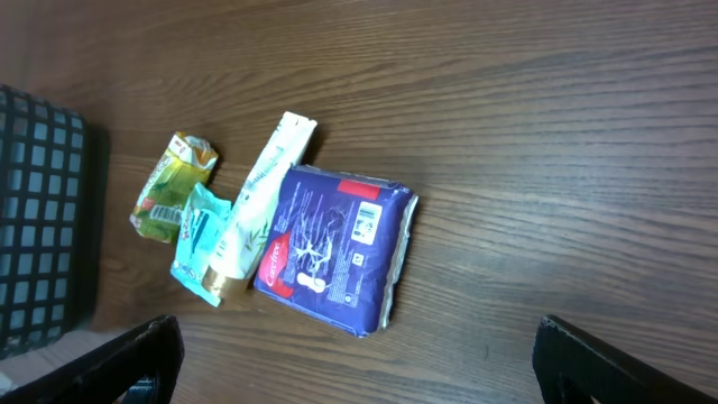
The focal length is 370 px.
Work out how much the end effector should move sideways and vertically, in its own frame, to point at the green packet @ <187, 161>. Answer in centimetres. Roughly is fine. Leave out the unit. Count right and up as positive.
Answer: [-20, -6]
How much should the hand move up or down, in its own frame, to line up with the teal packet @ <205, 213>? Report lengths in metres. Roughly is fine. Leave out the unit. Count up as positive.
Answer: -0.12
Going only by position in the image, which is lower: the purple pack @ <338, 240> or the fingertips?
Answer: the fingertips
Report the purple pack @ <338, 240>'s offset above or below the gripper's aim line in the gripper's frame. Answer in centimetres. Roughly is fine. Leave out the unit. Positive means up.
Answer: -9
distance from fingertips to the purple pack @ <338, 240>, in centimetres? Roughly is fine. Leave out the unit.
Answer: 21
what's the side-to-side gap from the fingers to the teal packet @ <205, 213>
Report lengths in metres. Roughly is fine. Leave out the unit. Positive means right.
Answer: -0.18
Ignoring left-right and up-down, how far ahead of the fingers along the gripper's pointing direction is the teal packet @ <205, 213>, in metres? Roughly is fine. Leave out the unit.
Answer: 0.31
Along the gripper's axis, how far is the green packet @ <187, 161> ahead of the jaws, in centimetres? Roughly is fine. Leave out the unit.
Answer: 34
